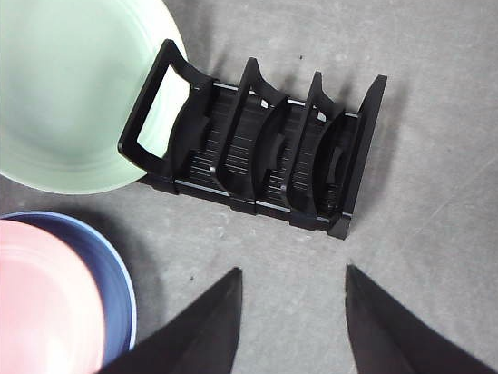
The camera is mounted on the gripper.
In this image, how far are the gripper's fingertips from the green plate near <68, 74>? (in cm) Number only. 30.6
Tell me how far the end effector's fingertips are from the rack near <258, 147>. (in cm) Number only. 24.5
